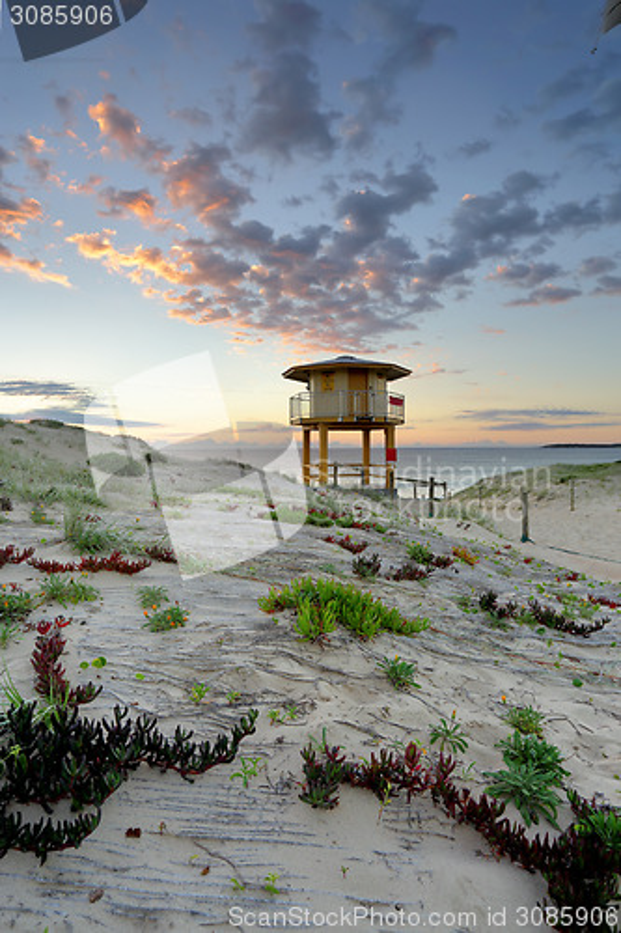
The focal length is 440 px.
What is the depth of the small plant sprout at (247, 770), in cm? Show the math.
Endpoints: (259, 757), (242, 786)
Actual size ≈ 20.9 cm
Size in the image = √((259 - 242)² + (786 - 757)²) = 34 px
Depth = focal length × actual size / size in the image = 440 × 20.9 / 34 = 270.5 cm
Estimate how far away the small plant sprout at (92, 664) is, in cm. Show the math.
Endpoints: (80, 668), (107, 660)
Actual size ≈ 23.5 cm
Size in the image = √((107 - 80)² + (668 - 660)²) = 28 px
Depth = focal length × actual size / size in the image = 440 × 23.5 / 28 = 369.3 cm
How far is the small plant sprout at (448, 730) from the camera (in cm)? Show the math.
Endpoints: (454, 710), (454, 754)
Actual size ≈ 31.4 cm
Size in the image = 754 - 710 = 44 px
Depth = focal length × actual size / size in the image = 440 × 31.4 / 44 = 314.0 cm
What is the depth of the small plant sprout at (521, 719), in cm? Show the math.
Endpoints: (505, 719), (543, 719)
Actual size ≈ 30.8 cm
Size in the image = 543 - 505 = 38 px
Depth = focal length × actual size / size in the image = 440 × 30.8 / 38 = 356.6 cm
